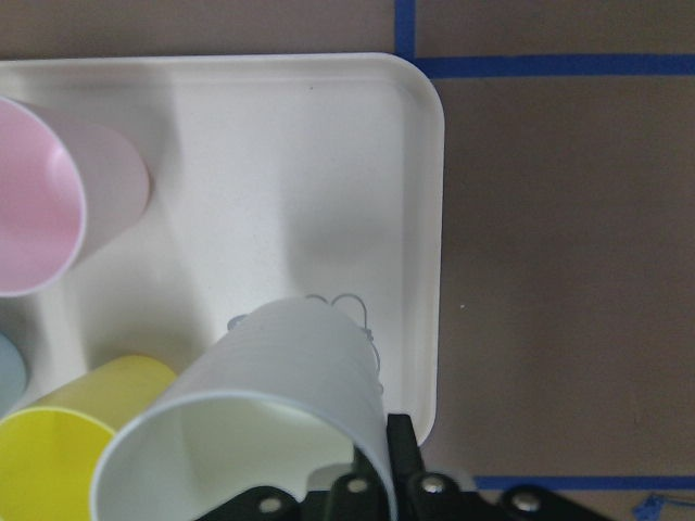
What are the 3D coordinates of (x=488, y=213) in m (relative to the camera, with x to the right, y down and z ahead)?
(0.074, -0.026, 0.269)

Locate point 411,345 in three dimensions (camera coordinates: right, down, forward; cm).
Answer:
(3.5, 4.7, 28.7)

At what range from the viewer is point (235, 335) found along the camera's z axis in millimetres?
158

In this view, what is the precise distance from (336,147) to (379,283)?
7.8 centimetres

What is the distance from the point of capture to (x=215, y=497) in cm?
16.1

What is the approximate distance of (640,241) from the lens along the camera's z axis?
0.271 meters

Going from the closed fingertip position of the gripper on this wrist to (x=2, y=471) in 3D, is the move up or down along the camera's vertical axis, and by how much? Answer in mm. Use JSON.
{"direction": "down", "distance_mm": 38}

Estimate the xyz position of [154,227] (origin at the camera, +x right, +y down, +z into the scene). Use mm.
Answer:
(-106, -19, 274)

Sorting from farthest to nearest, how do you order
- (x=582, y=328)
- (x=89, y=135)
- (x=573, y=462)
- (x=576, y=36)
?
(x=573, y=462)
(x=582, y=328)
(x=576, y=36)
(x=89, y=135)

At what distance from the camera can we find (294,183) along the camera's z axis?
267 millimetres

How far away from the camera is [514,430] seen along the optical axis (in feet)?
0.985

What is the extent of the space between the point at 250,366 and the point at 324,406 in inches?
0.91

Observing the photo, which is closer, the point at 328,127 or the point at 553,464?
the point at 328,127

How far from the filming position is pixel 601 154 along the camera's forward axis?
0.854ft

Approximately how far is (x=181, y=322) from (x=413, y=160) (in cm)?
15.8

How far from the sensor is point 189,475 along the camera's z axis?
6.22 inches

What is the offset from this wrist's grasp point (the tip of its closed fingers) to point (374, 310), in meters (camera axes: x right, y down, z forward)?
(0.001, -0.030, 0.123)

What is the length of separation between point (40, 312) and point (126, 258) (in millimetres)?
62

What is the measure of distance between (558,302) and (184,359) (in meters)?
0.216

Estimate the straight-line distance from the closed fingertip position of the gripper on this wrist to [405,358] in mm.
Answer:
130

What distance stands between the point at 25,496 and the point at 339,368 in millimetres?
193

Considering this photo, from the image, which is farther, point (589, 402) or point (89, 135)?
point (589, 402)

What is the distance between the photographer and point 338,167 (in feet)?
0.866

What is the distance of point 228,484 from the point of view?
167 mm

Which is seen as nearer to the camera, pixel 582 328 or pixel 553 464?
pixel 582 328

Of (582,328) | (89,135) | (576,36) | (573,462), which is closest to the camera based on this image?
(89,135)

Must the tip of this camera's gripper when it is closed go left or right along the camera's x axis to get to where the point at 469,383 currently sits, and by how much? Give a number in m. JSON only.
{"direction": "right", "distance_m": 0.057}
